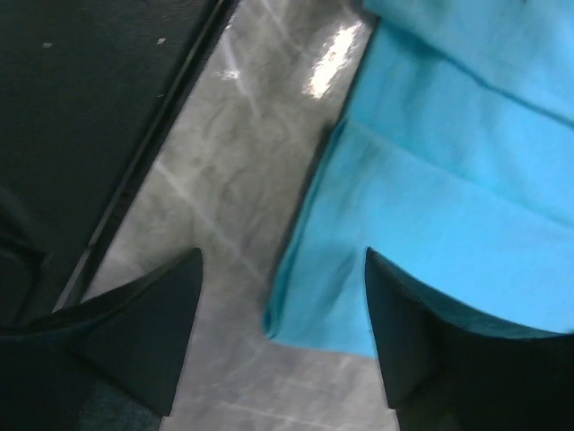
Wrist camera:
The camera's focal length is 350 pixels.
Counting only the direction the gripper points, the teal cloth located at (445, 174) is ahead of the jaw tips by 0.039m.
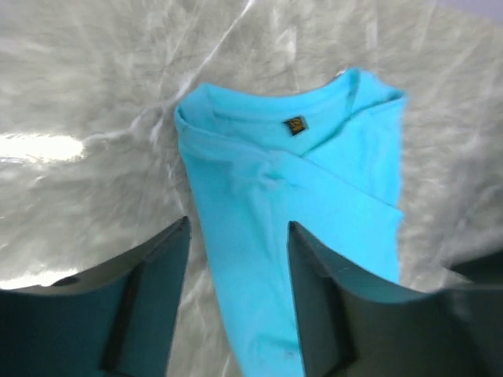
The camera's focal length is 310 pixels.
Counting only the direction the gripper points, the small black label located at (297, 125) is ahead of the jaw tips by 0.146m.
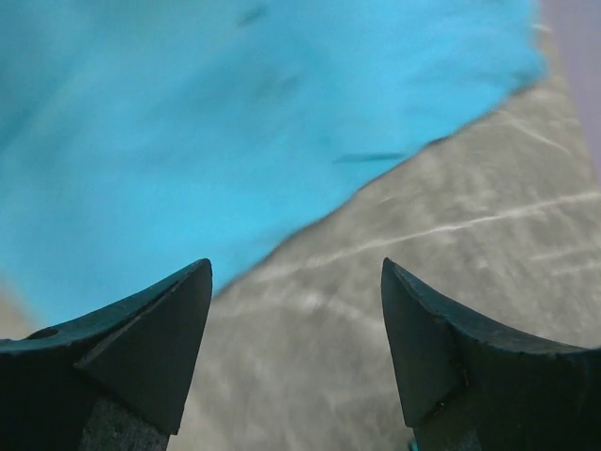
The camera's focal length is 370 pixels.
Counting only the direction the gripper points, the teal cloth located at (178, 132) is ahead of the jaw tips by 0.116m.
